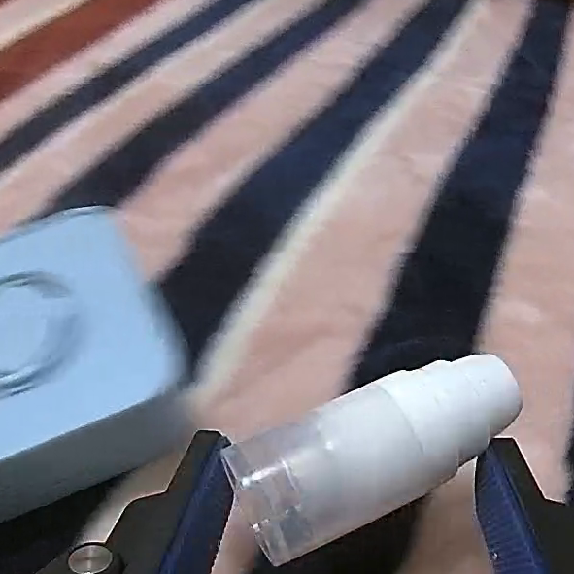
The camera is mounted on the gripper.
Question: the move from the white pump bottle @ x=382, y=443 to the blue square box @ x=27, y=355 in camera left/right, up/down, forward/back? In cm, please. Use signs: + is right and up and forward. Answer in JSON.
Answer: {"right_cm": -8.9, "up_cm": 1.1, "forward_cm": 3.5}

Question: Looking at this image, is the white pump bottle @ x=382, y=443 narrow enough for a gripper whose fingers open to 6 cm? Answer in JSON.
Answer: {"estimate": true}

